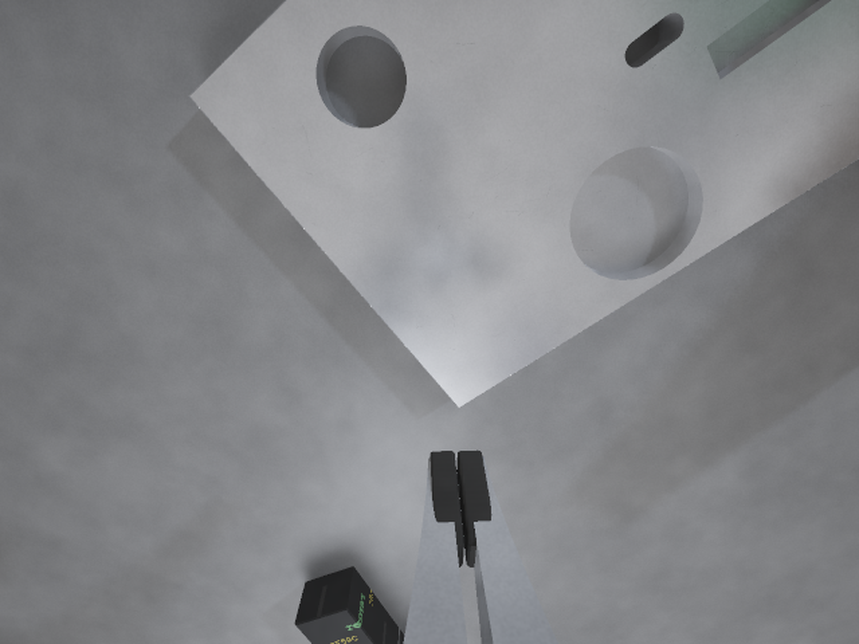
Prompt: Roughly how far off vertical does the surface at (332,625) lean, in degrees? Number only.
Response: 90

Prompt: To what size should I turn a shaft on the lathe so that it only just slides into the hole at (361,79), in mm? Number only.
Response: 30

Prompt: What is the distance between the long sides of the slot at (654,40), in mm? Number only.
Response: 8

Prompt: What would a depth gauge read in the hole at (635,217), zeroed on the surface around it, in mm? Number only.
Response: 10

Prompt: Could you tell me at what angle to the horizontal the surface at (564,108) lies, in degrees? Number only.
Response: 0

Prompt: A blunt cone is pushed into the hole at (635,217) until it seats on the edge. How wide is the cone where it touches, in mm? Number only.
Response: 50

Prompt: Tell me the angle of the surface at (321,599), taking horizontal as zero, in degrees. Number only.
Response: 90

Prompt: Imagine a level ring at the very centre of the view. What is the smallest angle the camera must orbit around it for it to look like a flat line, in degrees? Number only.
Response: 66

